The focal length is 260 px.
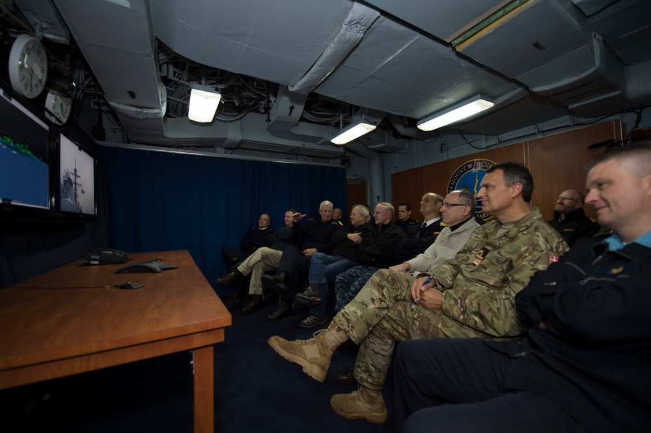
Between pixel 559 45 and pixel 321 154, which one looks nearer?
pixel 559 45

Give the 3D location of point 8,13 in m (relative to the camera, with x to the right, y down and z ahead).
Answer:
(-1.84, -1.18, 1.51)

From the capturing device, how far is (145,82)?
2.23 metres

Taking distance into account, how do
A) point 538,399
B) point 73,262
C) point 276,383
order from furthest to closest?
point 73,262 → point 276,383 → point 538,399

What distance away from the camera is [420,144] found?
193 inches

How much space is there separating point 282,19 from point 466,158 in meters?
3.42

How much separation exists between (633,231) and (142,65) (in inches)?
113

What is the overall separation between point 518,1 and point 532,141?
240 cm

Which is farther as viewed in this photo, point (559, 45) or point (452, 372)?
point (559, 45)

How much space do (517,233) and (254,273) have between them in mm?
2749

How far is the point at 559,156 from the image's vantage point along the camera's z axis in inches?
124

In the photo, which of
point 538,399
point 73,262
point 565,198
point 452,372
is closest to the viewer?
point 538,399

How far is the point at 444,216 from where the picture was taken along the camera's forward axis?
7.04 feet

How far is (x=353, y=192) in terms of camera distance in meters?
5.59

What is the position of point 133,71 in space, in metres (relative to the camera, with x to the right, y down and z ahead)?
(-1.51, -1.14, 2.04)

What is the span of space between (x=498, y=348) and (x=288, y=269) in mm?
2331

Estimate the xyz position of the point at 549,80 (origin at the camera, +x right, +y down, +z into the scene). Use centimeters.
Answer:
(200, -122, 233)

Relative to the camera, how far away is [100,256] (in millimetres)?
1868

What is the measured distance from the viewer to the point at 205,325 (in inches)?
29.8

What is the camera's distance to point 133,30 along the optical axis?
1.61 meters

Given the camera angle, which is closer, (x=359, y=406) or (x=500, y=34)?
(x=359, y=406)

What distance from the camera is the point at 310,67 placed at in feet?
7.12

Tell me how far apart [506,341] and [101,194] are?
4269 mm
